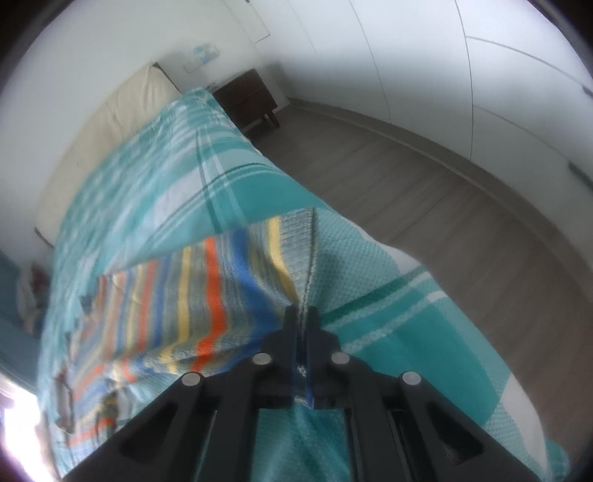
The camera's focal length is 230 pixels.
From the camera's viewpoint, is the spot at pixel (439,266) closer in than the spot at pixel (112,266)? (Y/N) N
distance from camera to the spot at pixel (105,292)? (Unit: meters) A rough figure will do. Around 0.22 m
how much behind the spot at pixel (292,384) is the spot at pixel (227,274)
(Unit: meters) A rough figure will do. Around 0.07 m
